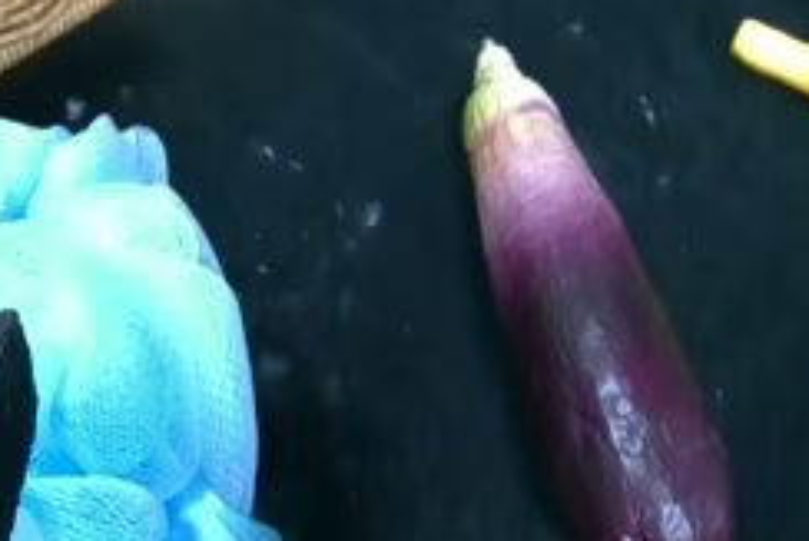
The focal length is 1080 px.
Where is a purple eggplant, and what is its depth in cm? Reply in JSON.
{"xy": [638, 459], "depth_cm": 25.7}
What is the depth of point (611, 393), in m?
0.262
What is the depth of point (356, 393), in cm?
28.8
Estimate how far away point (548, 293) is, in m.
0.276
